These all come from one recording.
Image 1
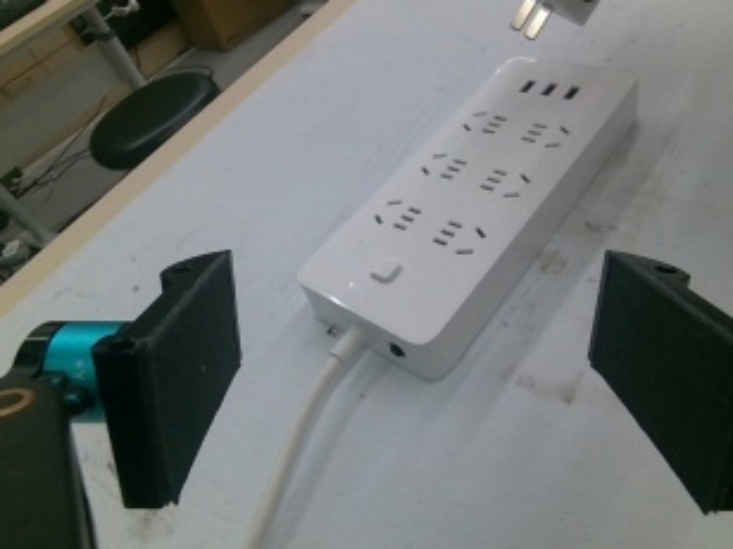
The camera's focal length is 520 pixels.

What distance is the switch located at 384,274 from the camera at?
0.239 m
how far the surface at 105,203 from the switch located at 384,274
0.323 m
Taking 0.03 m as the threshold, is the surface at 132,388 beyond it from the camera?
yes
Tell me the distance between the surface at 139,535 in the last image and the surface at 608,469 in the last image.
0.194 m
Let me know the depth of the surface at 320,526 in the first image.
0.201 m
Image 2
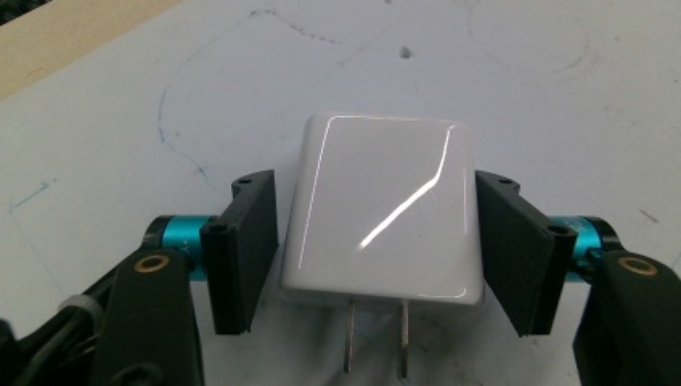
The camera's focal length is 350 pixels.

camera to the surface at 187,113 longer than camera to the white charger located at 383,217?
yes
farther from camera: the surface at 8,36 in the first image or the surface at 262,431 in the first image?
the surface at 8,36 in the first image
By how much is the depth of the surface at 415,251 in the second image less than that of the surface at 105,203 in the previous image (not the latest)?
0.375 m
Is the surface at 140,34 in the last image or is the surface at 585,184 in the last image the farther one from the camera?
the surface at 140,34 in the last image
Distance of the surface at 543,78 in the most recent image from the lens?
0.135 m
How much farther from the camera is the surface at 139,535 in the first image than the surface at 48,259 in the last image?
0.116 m
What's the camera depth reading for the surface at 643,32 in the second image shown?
0.146 m
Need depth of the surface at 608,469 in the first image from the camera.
0.186 m
